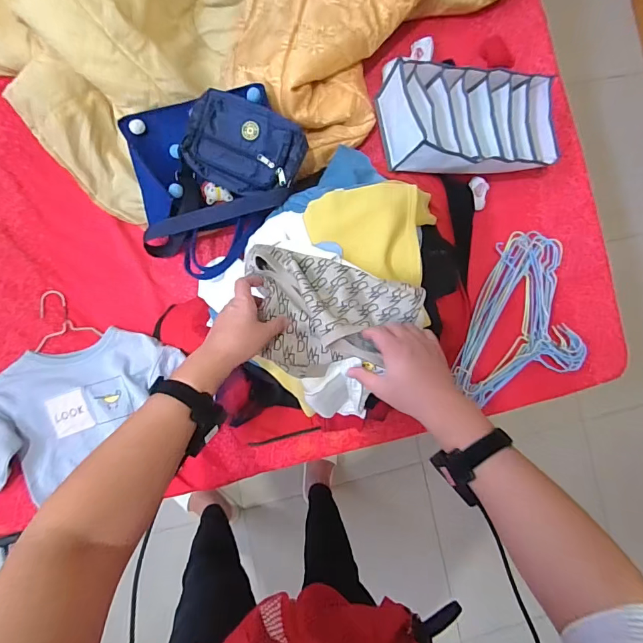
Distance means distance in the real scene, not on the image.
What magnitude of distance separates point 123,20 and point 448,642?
203.7 centimetres

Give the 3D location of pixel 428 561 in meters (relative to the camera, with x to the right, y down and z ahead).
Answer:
(0.370, 0.830, 1.422)

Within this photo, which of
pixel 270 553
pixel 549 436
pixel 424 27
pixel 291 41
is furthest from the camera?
pixel 549 436

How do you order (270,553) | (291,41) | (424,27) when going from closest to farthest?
(291,41) < (424,27) < (270,553)

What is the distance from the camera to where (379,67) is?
3.136 ft

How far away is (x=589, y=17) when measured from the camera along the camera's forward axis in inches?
57.65

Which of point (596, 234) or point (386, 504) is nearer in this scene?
point (596, 234)

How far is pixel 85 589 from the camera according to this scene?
0.332 metres

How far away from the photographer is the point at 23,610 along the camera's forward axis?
11.83 inches

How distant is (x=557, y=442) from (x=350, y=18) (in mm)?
1537

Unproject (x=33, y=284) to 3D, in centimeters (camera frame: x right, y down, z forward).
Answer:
(-58.2, -7.5, 83.0)

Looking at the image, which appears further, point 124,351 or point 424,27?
point 424,27

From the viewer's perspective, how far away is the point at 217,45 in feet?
2.885

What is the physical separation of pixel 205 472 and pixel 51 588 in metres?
0.540

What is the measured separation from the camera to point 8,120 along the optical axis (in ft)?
2.806

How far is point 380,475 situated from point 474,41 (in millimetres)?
1286

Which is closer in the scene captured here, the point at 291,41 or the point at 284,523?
the point at 291,41

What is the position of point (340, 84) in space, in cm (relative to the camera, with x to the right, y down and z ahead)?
(4.0, -49.5, 84.1)

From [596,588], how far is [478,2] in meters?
1.141

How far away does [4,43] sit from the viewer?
831 mm

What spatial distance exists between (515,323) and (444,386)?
1.791 ft

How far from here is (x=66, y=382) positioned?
82.6 cm

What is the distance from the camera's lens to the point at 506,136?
0.827 metres
